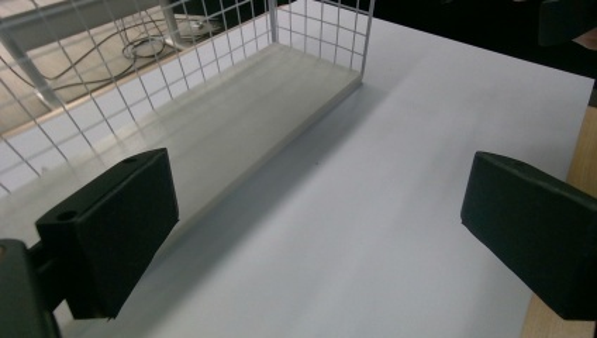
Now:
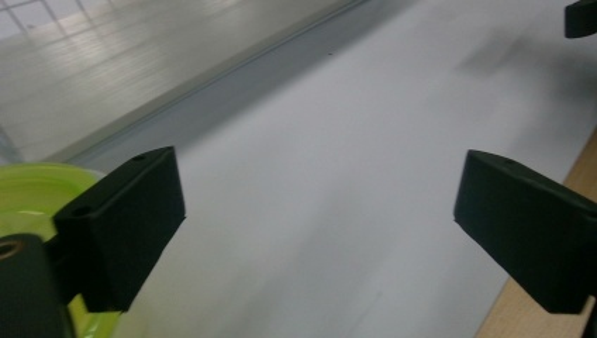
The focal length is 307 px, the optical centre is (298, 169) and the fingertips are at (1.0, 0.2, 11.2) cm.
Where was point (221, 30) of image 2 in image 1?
[235, 141]
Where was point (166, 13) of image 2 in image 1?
[186, 127]
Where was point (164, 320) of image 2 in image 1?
out of view
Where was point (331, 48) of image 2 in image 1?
[316, 158]
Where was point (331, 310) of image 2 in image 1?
out of view
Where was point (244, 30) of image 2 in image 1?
[252, 141]
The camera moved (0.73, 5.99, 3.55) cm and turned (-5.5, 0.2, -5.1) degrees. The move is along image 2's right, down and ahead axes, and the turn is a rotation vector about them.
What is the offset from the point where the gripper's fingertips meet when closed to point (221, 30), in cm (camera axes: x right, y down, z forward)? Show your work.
Match in image 1: (235, 141)
Lens distortion: small
Without the rotation = (235, 141) rotated by (5.5, -0.2, 5.1) degrees = (237, 105)
Parallax in y = 105 - 30 = 75 px
Pixels from centre = 105 - 169 = -64 px
Depth = (focal length * move down - pixels from centre * move ahead) / parallax = (307 * 5.99 - (-64) * 3.55) / 75 = (1838.93 - (-227.2)) / 75 = 2066.13 / 75 = 27.5 cm
Right of the camera = (x - centre x) * depth / focal length = (221 - 298) * 27.5 / 307 = -6.9 cm
Down from the camera = (y - centre y) * depth / focal length = (30 - 169) * 27.5 / 307 = -12.5 cm
Offset = (right, down, depth) - fingertips = (-6.9, -12.5, 27.5) - (1.0, 0.2, 11.2) = (-7.9, -12.7, 16.3) cm
Would closing now pinch that exact spot? no
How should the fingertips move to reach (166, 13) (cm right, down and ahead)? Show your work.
Match in image 1: (186, 127)
Lens distortion: small
Without the rotation = (186, 127) rotated by (5.5, -0.2, 5.1) degrees = (188, 86)
Parallax in y = 86 - 13 = 73 px
Pixels from centre = 86 - 169 = -83 px
Depth = (focal length * move down - pixels from centre * move ahead) / parallax = (307 * 5.99 - (-83) * 3.55) / 73 = (1838.93 - (-294.65)) / 73 = 2133.58 / 73 = 29.2 cm
Right of the camera ~ -12.7 cm
Down from the camera ~ -15.0 cm
Offset = (right, down, depth) - fingertips = (-12.7, -15.0, 29.2) - (1.0, 0.2, 11.2) = (-13.7, -15.2, 18.0) cm
Would closing now pinch that exact spot? no
